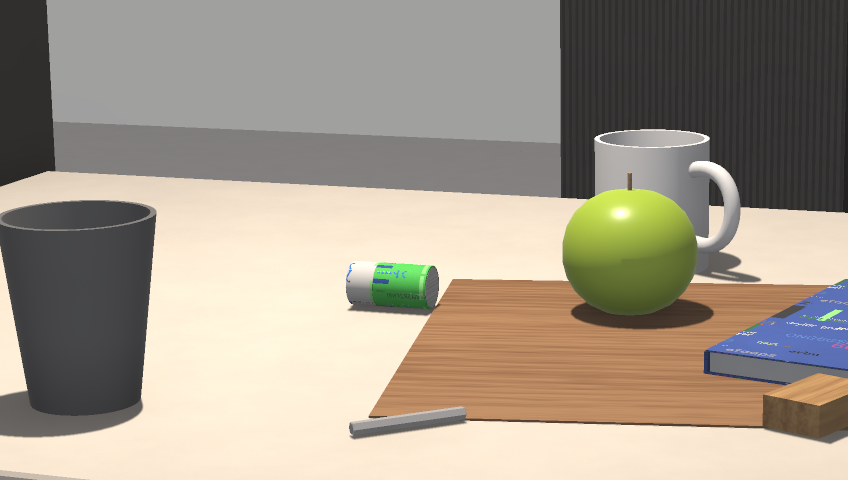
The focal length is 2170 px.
How far is the cup at (80, 301) away from the battery at (392, 284)?
(A) 0.39 meters
(B) 0.26 meters
B
Which object lies further away from the lens, the cup at (80, 301) or the battery at (392, 284)?
(A) the cup
(B) the battery
B
Tell me the distance between the camera and the block at (808, 406).
(A) 1.02 meters
(B) 1.55 meters
(C) 0.44 meters
(D) 0.67 meters
A
